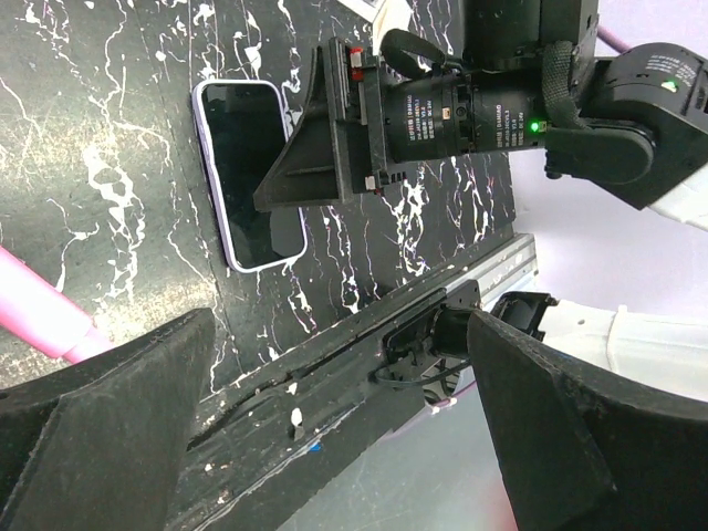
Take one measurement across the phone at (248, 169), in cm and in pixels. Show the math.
Real span ≈ 15.2 cm
Edges: (232, 80), (267, 267)
Span in pixels = √((267 − 232)² + (267 − 80)²) = 190 px
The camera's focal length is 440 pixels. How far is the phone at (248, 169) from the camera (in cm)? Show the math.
Distance from the camera = focal length × real span / span in pixels = 440 × 15.2 / 190 = 35.2 cm
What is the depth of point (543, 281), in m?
0.752
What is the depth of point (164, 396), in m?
0.110
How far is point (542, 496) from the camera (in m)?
0.095
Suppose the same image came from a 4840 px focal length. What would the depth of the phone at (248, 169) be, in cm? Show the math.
Distance from the camera = focal length × real span / span in pixels = 4840 × 15.2 / 190 = 387.2 cm
